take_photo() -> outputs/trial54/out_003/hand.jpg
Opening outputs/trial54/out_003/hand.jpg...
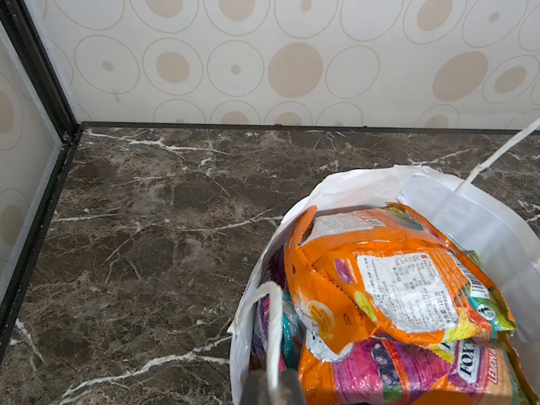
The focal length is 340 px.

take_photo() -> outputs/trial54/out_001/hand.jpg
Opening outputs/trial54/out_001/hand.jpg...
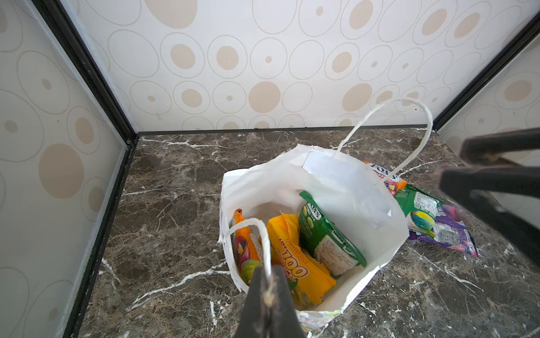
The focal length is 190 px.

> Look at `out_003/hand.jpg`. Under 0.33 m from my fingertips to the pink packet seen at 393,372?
yes
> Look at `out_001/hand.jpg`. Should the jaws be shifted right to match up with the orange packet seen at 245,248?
no
